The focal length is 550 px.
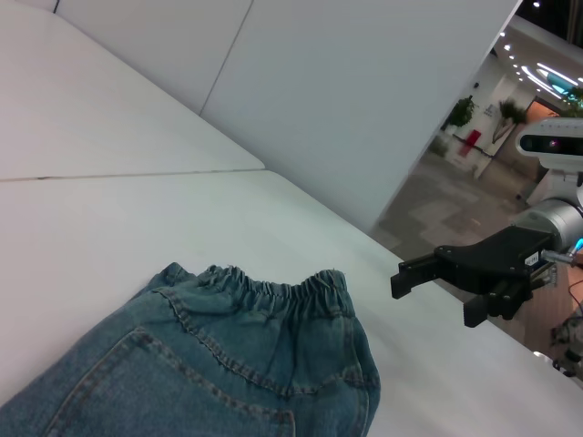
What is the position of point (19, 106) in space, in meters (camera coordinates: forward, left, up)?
(0.659, 0.312, 0.136)

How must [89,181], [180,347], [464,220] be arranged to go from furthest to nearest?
1. [464,220]
2. [89,181]
3. [180,347]

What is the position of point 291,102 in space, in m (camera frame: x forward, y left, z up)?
(0.933, -0.009, 0.200)

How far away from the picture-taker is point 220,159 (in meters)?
0.851

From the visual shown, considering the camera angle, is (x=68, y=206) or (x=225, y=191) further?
(x=225, y=191)

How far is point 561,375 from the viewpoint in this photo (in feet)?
2.459

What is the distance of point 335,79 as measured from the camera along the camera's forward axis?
892 millimetres

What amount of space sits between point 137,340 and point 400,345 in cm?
33.4

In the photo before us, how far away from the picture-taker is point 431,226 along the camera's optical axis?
3668 mm

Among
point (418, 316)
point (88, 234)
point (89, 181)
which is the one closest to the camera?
point (88, 234)

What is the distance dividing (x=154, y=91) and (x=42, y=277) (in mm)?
673

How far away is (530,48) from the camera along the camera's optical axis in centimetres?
502.9

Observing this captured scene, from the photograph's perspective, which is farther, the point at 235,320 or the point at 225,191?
the point at 225,191

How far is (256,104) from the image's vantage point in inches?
37.94

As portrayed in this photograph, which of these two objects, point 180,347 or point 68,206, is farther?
point 68,206

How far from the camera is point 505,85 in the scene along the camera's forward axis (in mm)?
5142

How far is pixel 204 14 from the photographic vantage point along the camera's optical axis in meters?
0.986

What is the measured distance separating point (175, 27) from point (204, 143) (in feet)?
0.902

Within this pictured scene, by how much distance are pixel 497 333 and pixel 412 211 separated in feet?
10.003

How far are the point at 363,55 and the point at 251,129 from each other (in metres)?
0.232

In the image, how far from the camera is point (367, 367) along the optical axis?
1.257 ft

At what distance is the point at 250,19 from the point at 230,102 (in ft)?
0.466

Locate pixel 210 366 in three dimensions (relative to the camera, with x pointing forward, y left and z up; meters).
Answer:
(0.376, 0.050, -0.098)
